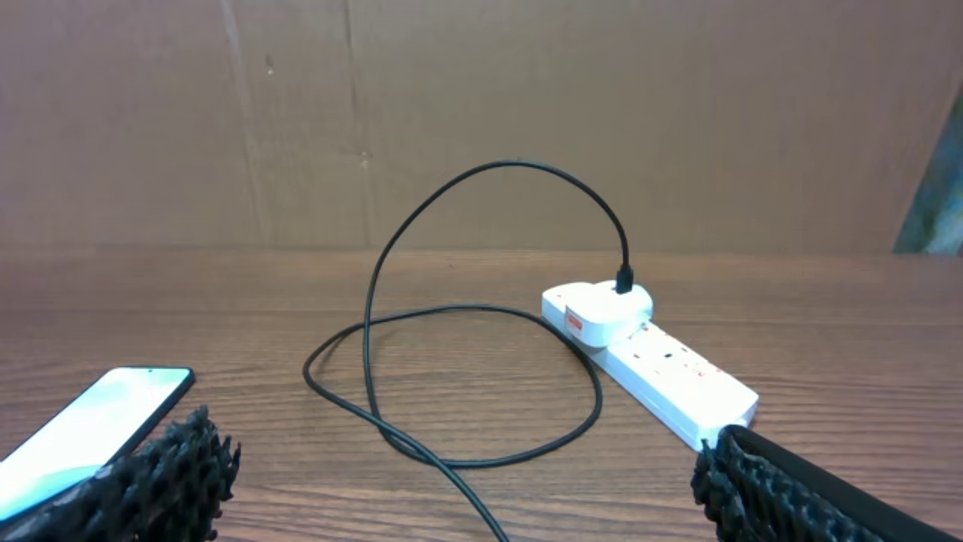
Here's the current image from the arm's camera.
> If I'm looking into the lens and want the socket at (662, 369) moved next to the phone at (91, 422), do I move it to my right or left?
Right
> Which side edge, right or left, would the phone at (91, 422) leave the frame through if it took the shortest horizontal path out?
Left
